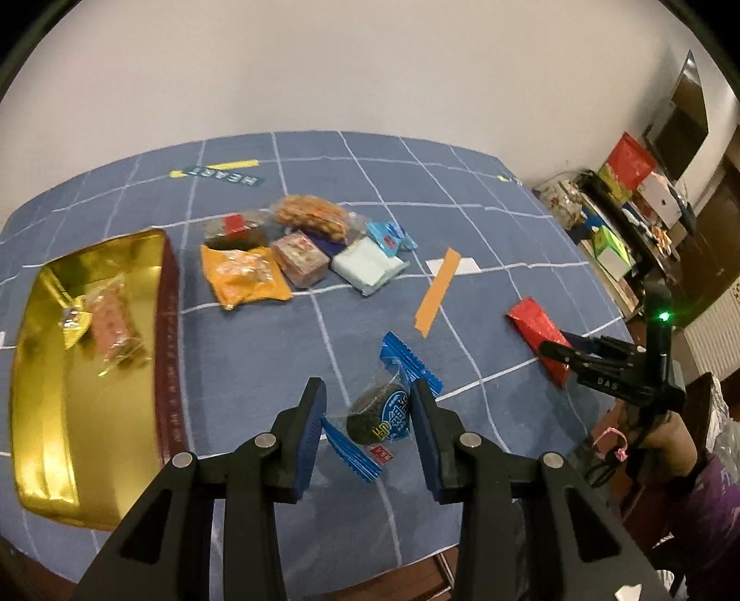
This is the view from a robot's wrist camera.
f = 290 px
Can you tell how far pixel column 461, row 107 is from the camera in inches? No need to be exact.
19

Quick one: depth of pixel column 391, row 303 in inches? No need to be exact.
10

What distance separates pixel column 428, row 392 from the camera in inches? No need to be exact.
4

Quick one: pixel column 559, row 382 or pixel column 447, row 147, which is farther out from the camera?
pixel column 447, row 147

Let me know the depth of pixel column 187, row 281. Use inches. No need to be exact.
9

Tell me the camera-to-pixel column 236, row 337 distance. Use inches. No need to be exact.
8

